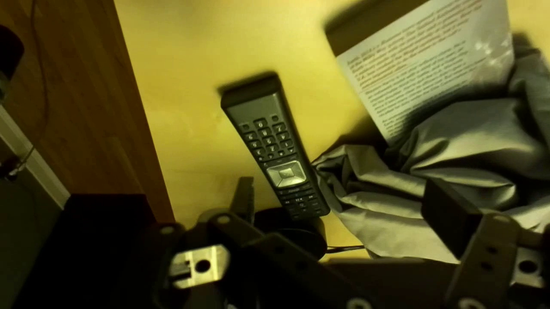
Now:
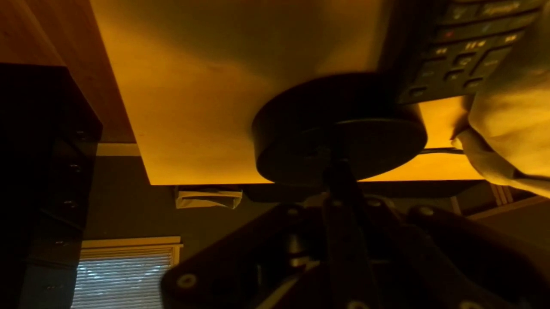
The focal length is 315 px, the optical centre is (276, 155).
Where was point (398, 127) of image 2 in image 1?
[297, 232]
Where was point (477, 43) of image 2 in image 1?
[299, 199]
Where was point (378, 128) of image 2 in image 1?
[287, 233]
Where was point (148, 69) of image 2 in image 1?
[187, 211]
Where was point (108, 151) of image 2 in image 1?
hidden
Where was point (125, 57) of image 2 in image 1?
[178, 208]
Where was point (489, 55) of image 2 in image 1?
[310, 202]
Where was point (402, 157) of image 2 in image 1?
[317, 249]
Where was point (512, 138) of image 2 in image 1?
[358, 235]
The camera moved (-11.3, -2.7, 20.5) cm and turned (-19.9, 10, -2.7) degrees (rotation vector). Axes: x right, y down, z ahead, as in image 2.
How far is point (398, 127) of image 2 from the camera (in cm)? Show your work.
Same point in image 1: (297, 232)
Lens distortion: small
Without the rotation = (297, 232) rotated by (19.9, -10, 2.7) degrees = (240, 120)
Parallax in x = 240 − 398 = -158 px
Pixels from centre = 240 − 276 = -36 px
Depth = (focal length × move right − pixels from centre × move ahead) ÷ parallax = (315 × (-11.3) − (-36) × 20.5) ÷ (-158) = (-3559.5 − (-738)) ÷ (-158) = -2821.5 ÷ (-158) = 17.9 cm
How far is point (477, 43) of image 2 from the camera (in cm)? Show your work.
Same point in image 1: (299, 199)
Lens distortion: small
Without the rotation = (299, 199) rotated by (19.9, -10, 2.7) degrees = (244, 88)
Parallax in x = 244 − 477 = -233 px
Pixels from centre = 244 − 276 = -32 px
Depth = (focal length × move right − pixels from centre × move ahead) ÷ parallax = (315 × (-11.3) − (-32) × 20.5) ÷ (-233) = (-3559.5 − (-656)) ÷ (-233) = -2903.5 ÷ (-233) = 12.5 cm
